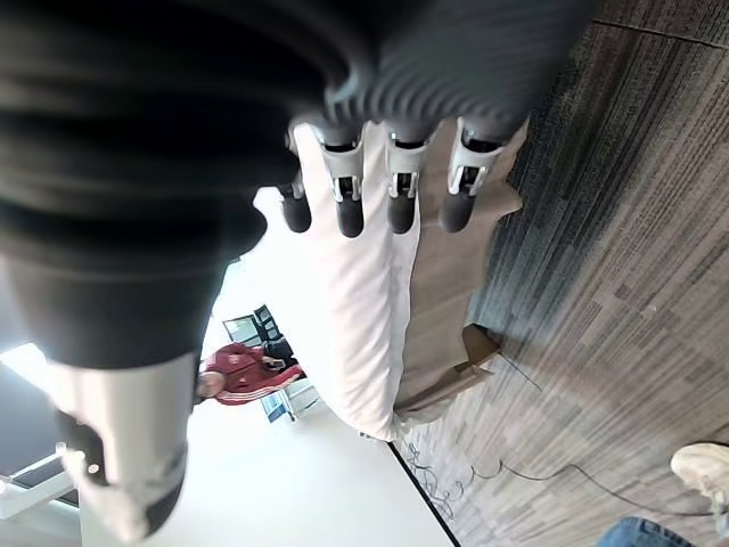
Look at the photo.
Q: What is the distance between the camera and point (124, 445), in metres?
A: 0.063 m
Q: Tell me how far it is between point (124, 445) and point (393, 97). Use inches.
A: 3.3 in
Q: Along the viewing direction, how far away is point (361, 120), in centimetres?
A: 7.8 cm
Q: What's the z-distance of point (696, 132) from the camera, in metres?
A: 0.473 m
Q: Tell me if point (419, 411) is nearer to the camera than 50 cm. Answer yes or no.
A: no
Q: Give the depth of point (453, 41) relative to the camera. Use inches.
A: 2.5 in
